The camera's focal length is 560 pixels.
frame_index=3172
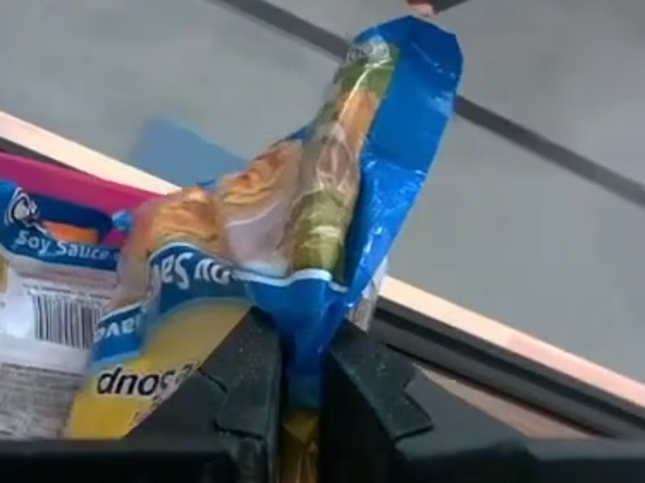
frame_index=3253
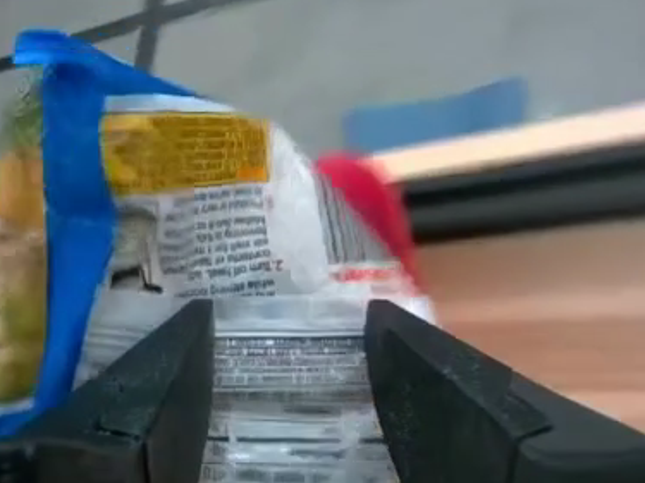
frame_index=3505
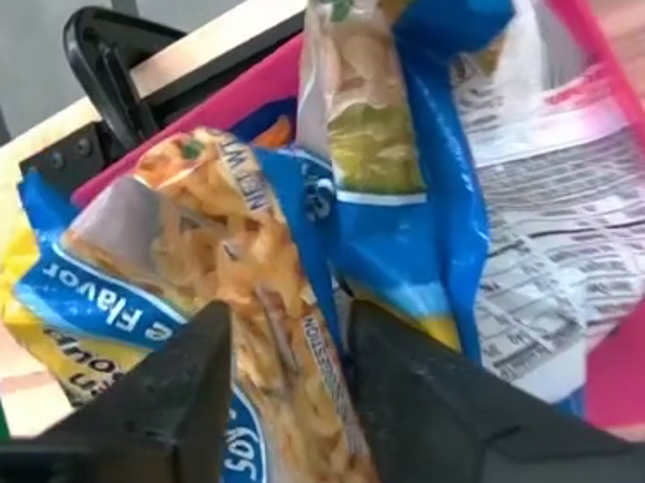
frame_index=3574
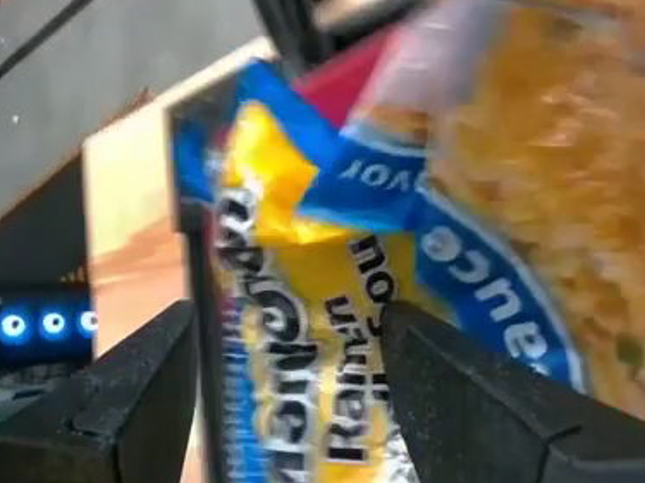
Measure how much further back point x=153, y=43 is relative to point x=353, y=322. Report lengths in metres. approximately 1.5 m
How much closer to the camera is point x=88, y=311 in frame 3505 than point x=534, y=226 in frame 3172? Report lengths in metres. 1.5 m
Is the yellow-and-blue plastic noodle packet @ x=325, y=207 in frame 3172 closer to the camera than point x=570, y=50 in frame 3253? yes
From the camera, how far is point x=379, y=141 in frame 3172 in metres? approximately 0.1 m
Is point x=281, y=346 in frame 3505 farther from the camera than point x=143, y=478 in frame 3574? yes
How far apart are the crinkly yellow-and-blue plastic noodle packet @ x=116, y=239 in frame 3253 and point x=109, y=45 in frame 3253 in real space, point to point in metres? approximately 1.7 m
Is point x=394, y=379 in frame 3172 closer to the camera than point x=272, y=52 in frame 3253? yes
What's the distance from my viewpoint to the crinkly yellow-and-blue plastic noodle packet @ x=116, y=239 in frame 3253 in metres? approximately 0.1 m
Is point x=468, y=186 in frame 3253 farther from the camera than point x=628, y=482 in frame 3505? yes
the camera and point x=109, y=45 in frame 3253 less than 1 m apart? no
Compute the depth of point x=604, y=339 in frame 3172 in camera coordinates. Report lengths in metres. approximately 1.5 m
